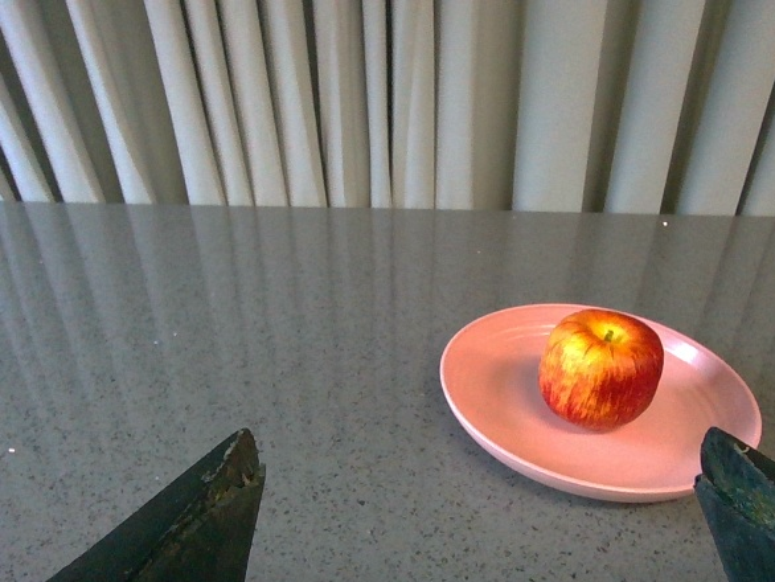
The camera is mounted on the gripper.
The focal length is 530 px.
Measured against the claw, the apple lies right.
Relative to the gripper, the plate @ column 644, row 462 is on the right.
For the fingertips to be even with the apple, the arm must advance 6.4 inches.
